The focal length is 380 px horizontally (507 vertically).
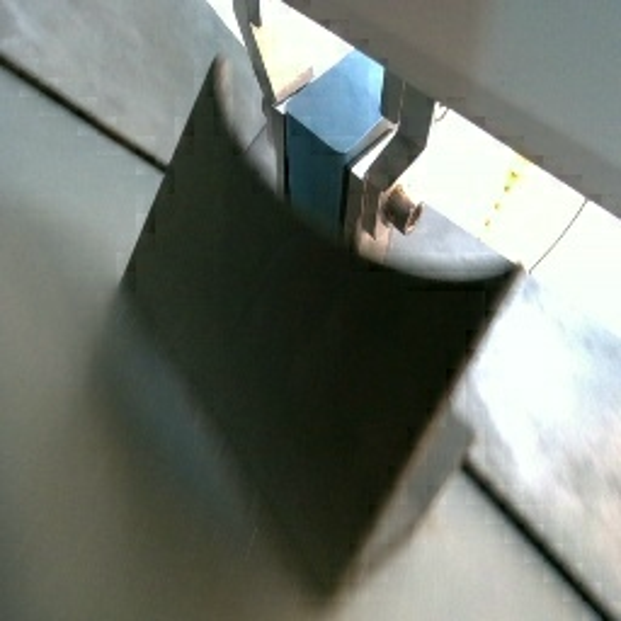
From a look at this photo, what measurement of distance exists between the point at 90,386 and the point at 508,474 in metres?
0.281

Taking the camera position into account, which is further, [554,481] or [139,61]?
[139,61]

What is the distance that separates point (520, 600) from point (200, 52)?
1.666 ft

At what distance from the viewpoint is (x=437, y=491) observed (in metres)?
0.157

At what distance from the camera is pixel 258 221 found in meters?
0.118

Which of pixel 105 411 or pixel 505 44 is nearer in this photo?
pixel 505 44

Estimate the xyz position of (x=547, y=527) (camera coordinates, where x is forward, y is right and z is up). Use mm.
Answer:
(254, 165, -109)

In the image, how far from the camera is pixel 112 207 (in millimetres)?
216

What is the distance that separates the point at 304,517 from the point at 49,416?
0.061 m

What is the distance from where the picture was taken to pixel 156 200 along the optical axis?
14.8cm

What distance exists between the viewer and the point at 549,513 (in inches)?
10.22

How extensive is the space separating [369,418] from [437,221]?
1.277 feet

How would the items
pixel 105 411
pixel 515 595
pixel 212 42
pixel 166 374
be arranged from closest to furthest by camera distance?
pixel 105 411 < pixel 166 374 < pixel 515 595 < pixel 212 42

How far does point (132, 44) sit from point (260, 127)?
210 millimetres

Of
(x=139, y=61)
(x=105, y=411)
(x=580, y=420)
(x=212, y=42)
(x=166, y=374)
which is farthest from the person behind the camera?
(x=212, y=42)

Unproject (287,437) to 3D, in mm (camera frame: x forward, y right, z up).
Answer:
(102, -4, -25)

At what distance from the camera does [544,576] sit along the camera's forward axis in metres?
0.222

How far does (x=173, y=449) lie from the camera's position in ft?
0.326

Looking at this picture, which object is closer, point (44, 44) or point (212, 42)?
point (44, 44)

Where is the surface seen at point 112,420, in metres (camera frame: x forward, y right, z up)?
(0.093, -0.047, -0.020)

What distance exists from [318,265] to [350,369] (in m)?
0.023

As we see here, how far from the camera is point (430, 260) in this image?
0.403 m

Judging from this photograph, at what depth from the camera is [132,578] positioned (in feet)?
0.220
